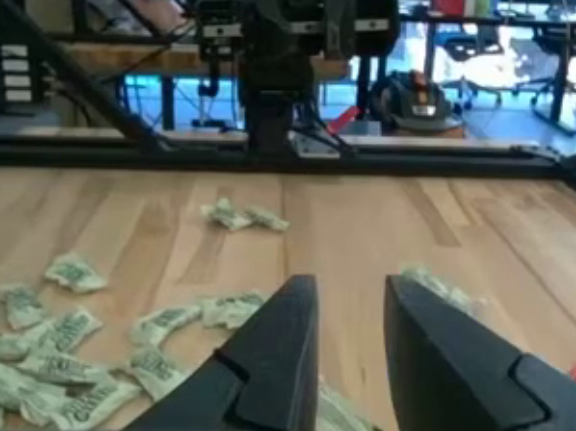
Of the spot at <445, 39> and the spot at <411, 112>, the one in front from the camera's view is the spot at <411, 112>.
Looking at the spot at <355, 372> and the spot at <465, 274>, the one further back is the spot at <465, 274>.
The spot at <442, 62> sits 402.2 centimetres from the camera.
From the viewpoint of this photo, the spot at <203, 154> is 75.4 centimetres away.
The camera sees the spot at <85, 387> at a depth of 36.4 centimetres.
